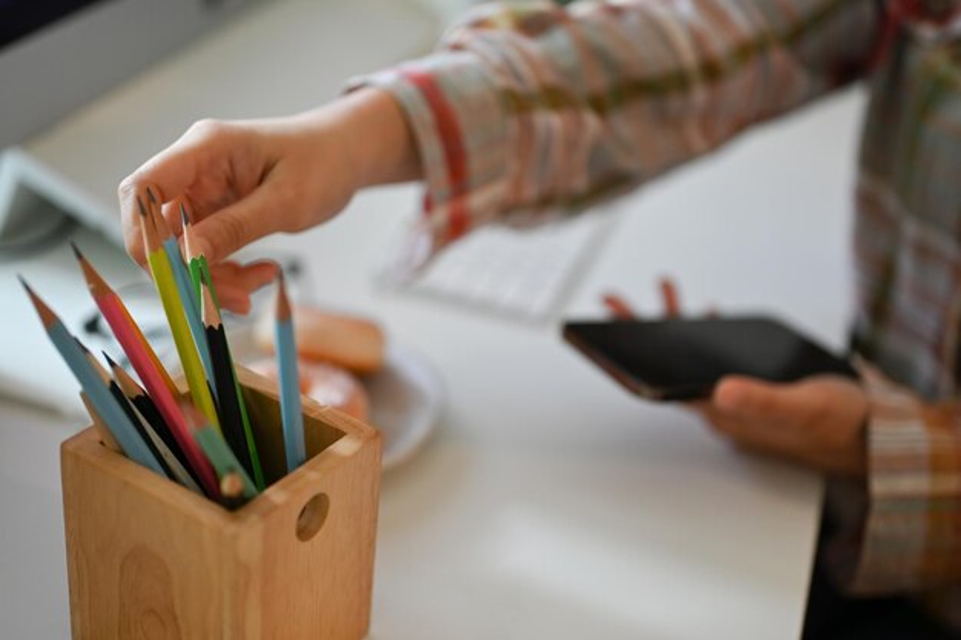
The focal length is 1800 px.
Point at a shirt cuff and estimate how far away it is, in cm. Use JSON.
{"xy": [453, 140], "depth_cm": 90.0}
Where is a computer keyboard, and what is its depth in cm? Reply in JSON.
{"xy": [516, 266], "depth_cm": 113.2}
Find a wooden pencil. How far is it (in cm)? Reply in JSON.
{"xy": [152, 376], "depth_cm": 66.5}
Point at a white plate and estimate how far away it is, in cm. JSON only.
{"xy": [387, 395], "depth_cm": 96.5}
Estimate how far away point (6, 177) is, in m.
0.921
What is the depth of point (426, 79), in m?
0.893
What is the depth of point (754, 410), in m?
0.933
